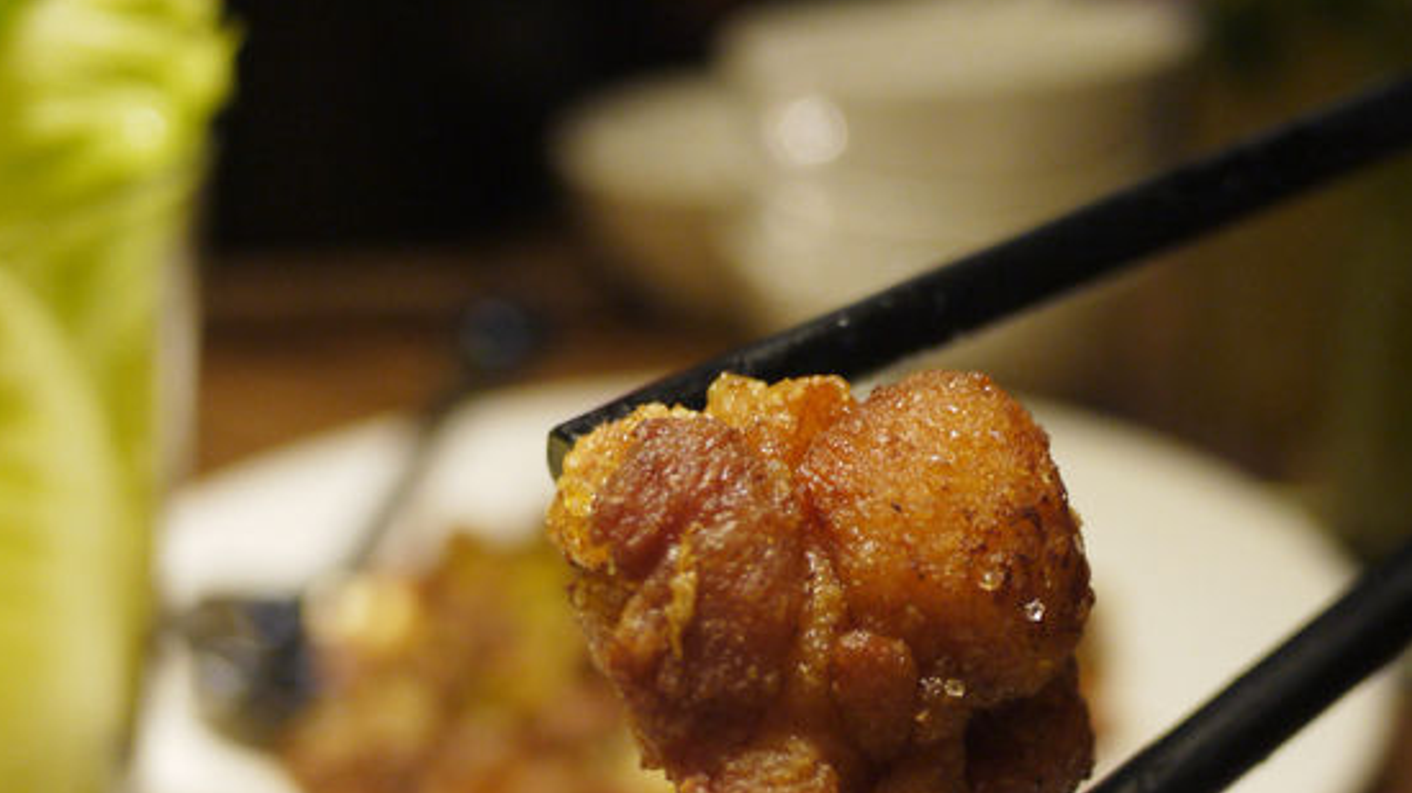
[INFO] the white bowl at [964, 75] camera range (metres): 0.733
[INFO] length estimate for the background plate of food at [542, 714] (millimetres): 239
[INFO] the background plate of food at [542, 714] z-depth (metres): 0.644
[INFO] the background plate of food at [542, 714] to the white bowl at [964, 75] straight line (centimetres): 19.1
